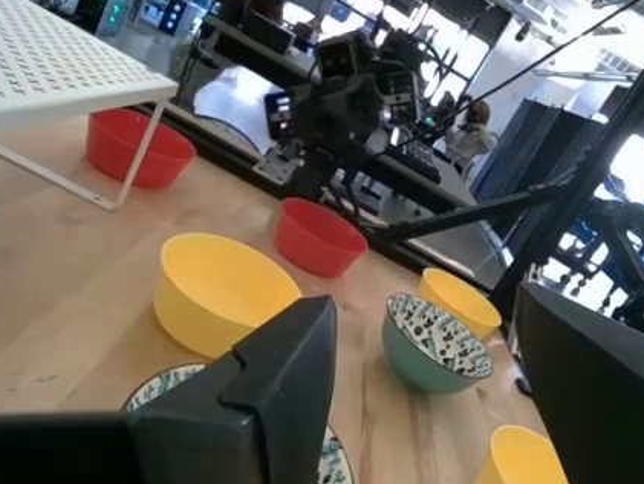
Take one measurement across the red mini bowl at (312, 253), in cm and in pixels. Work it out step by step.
Real span ~ 10.0 cm
Opposite edges: (279, 220), (357, 259)
Span in the image = sqrt((357 - 279)**2 + (259 - 220)**2) = 87 px
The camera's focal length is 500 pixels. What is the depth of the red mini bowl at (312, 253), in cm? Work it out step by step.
Distance = focal length * real span / span in the image = 500 * 10.0 / 87 = 57.5 cm
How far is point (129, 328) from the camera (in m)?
0.34
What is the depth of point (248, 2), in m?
1.11
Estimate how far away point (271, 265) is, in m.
0.43
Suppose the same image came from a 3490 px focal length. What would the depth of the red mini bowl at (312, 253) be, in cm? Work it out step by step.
Distance = focal length * real span / span in the image = 3490 * 10.0 / 87 = 401.1 cm
